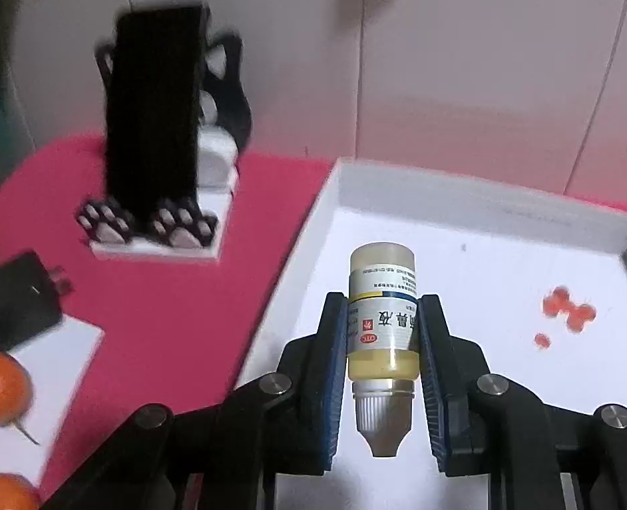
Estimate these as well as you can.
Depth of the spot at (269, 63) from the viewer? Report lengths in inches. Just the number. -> 11.3
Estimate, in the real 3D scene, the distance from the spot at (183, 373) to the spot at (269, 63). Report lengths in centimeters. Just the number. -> 22.5
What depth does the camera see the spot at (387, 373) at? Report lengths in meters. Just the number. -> 0.101
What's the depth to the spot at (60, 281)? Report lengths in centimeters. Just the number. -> 25.0
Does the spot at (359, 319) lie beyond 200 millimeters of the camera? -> No
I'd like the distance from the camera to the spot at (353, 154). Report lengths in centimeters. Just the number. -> 33.3
